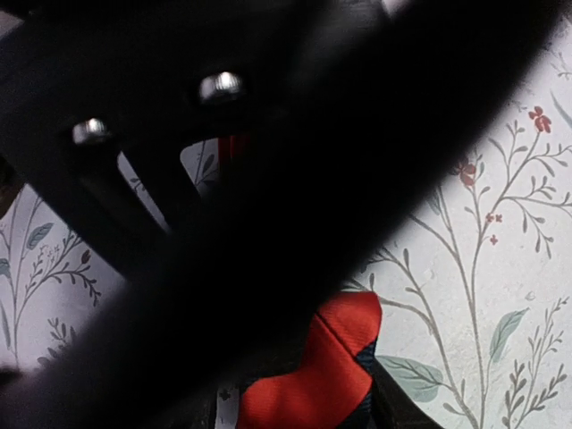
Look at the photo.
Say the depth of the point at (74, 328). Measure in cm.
10.7 centimetres

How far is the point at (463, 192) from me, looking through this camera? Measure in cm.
11.4 centimetres

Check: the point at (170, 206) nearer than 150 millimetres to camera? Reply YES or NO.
YES

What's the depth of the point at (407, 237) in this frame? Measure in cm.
11.0 centimetres

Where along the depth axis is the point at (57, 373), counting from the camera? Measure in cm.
10.0 centimetres

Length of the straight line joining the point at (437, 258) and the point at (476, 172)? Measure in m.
0.046 metres

